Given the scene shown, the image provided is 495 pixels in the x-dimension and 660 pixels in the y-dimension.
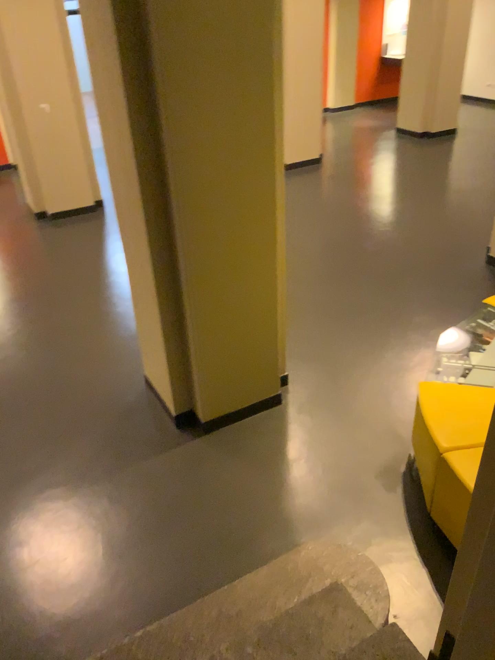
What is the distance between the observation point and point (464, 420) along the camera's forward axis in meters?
2.54

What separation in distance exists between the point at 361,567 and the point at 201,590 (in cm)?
72

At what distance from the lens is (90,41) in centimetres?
252

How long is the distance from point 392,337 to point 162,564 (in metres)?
2.35

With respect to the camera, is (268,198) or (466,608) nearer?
(466,608)

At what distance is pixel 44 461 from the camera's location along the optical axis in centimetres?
319

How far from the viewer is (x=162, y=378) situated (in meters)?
3.28

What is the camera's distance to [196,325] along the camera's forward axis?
2.96 metres

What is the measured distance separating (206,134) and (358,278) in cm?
273

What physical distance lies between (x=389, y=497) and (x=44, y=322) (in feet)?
10.1

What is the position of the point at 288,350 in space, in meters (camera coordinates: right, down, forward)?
(0.31, 0.20, 3.99)

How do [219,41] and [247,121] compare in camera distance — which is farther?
[247,121]

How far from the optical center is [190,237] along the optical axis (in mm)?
2705

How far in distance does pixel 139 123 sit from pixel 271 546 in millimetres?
2049

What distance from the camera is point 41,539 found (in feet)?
9.00

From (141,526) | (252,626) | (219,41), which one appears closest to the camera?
(252,626)

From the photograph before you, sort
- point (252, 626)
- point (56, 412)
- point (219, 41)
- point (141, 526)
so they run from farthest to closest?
point (56, 412), point (141, 526), point (219, 41), point (252, 626)

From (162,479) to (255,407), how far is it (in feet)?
2.48

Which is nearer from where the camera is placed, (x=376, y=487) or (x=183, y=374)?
(x=376, y=487)

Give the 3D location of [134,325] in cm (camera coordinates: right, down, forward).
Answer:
(-75, 1, 366)

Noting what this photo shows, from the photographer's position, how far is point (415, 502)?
282 cm

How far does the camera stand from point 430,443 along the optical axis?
2582 millimetres

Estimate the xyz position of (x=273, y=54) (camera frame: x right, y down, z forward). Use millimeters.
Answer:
(122, -1215, 2488)
